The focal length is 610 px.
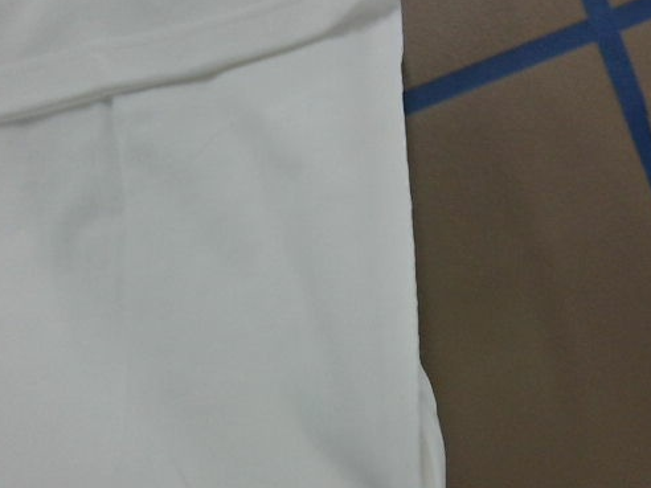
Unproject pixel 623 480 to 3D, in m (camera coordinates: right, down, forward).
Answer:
(0.127, 0.101, 0.252)

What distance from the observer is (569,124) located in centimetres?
25.2

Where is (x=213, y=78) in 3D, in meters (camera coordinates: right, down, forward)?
(-0.048, -0.071, 0.268)

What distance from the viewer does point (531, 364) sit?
0.840 ft

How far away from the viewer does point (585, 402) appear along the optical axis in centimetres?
25.4

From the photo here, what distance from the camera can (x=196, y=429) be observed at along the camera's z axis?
0.871ft

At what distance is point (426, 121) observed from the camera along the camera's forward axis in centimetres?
25.9

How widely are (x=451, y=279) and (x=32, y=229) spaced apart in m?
0.184

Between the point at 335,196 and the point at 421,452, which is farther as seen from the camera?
the point at 335,196

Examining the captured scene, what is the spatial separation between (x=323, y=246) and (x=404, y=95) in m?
0.073

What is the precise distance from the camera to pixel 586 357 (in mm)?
253

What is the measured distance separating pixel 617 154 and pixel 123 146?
0.211 meters

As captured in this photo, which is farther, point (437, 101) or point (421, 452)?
point (437, 101)

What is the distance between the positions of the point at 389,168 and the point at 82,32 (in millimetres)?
146

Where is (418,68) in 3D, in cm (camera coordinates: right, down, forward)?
(4.0, -7.5, 25.9)

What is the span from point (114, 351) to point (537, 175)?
197mm

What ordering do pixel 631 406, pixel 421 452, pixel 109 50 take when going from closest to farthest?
1. pixel 421 452
2. pixel 631 406
3. pixel 109 50

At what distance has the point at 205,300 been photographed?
265 millimetres

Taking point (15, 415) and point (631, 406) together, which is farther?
point (15, 415)

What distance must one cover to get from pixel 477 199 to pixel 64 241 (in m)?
0.180

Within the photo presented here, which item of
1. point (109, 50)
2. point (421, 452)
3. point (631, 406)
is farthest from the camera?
point (109, 50)

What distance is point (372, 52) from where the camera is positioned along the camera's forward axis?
0.848ft

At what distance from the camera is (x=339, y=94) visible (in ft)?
0.855
